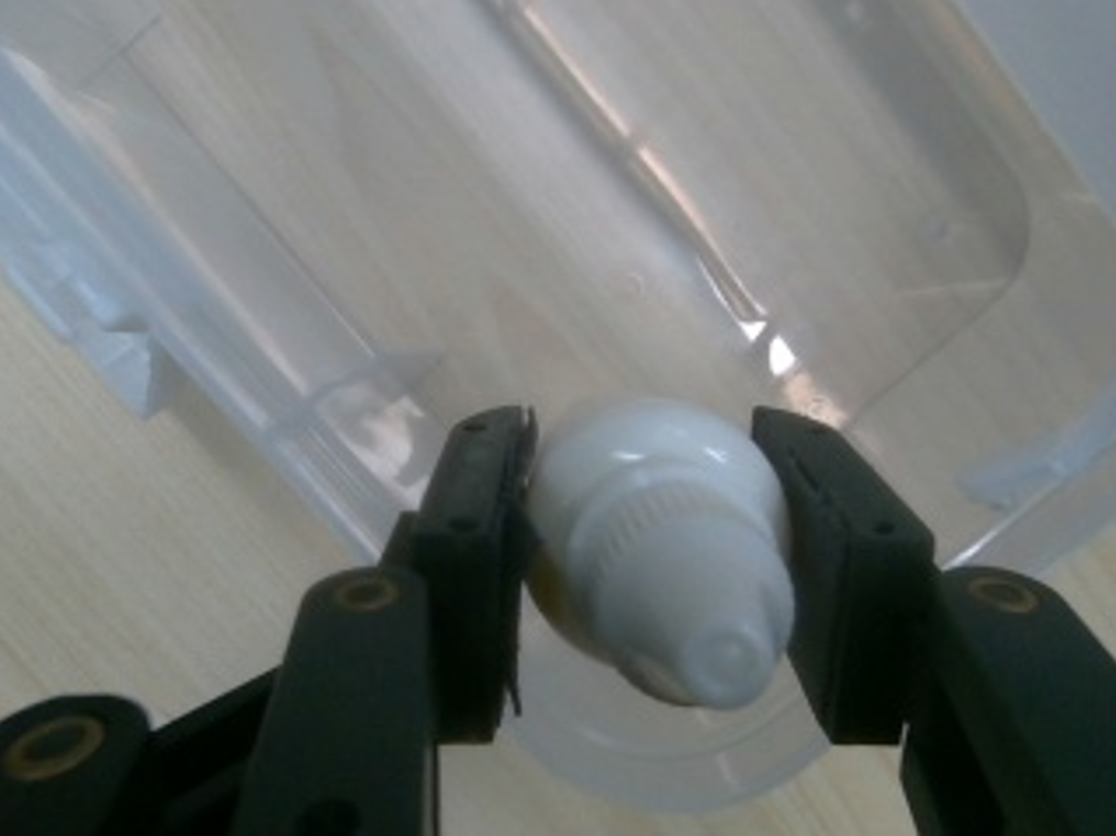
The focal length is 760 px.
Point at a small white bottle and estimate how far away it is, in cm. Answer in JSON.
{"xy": [662, 585], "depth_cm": 7.2}
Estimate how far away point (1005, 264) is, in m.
0.225
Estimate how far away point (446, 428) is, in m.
0.225
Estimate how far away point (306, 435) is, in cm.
12.5
